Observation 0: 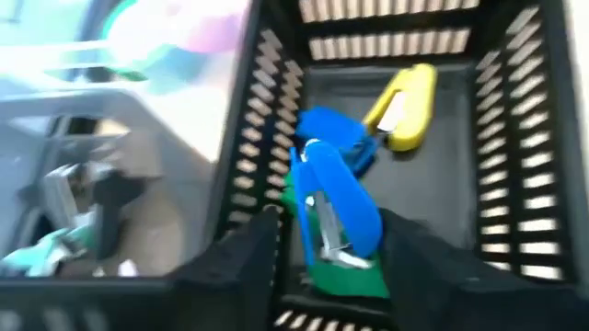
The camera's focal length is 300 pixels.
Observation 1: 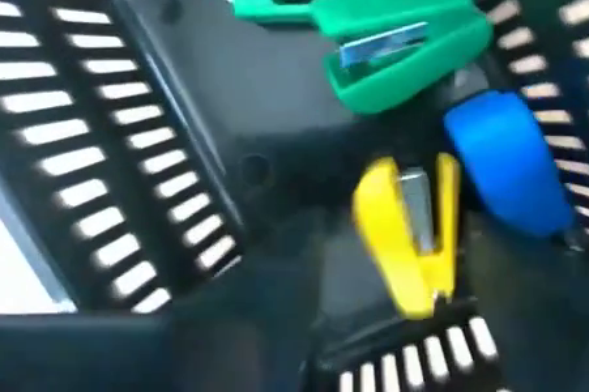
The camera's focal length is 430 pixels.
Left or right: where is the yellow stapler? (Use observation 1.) right
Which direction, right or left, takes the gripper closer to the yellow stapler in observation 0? right
